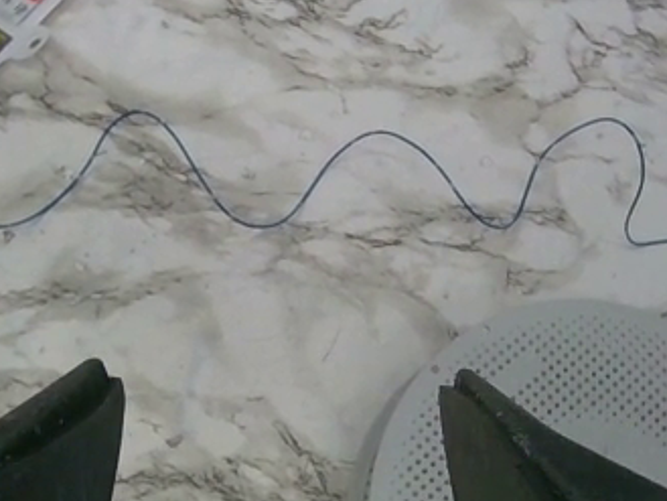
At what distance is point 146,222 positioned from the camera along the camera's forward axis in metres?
0.420

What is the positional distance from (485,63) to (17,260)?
0.289m

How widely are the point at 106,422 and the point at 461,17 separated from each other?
410 mm

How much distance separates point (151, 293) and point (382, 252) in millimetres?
124

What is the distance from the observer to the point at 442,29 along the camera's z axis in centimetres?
48.7

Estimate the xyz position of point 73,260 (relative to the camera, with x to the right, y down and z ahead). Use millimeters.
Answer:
(-134, 5, 408)

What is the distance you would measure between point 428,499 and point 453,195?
184mm

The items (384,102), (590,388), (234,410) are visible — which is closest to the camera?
(590,388)

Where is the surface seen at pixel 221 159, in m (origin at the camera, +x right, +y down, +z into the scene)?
(-0.062, -0.050, 0.438)

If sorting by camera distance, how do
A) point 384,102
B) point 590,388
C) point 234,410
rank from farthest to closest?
point 384,102
point 234,410
point 590,388

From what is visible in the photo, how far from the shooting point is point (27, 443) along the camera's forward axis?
10.4cm

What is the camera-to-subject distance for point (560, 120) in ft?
1.559

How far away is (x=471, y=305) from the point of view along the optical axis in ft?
1.404

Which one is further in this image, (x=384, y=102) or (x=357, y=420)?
(x=384, y=102)

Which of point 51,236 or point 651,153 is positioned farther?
point 651,153

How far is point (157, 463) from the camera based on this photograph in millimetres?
378

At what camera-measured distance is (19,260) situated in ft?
1.324

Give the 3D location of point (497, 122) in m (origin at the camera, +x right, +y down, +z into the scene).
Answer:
(0.095, -0.074, 0.469)

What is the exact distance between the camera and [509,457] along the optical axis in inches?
3.87

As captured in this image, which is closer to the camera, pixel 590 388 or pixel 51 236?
pixel 590 388

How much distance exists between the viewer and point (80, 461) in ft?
0.404

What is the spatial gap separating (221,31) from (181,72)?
36 mm

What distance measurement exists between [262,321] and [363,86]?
0.153m
